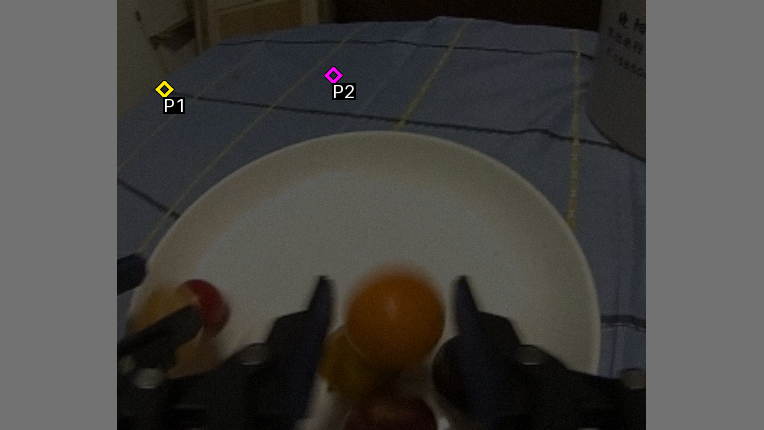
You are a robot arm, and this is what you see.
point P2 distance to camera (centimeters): 40.2
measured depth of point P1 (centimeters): 48.5
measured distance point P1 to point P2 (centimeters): 30.9
